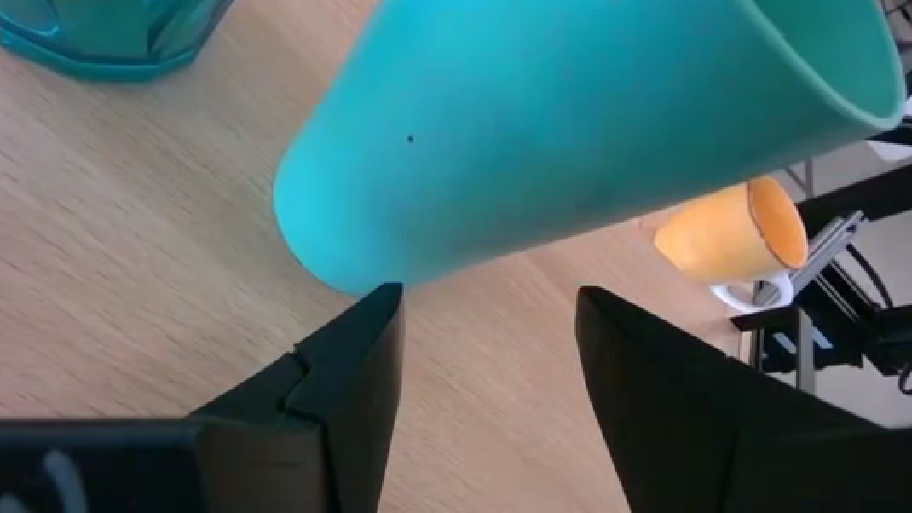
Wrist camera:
1. Suppose you skip the white handle located at (720, 290) except when it is farther from the camera than the opaque green cup located at (621, 51). Do you skip the white handle located at (720, 290)?
no
2. Using screen coordinates where y increases downward, is the dy needed to move a cursor from the opaque green cup located at (621, 51) to the white handle located at (720, 290) positive or negative?
positive
3. If this were one lens of a stereo pair, which would show the larger disparity between left and right images: the white handle located at (720, 290) or the opaque green cup located at (621, 51)?
the opaque green cup
4. From the viewpoint of someone looking out from the camera, is the white handle located at (720, 290) on their right or left?
right
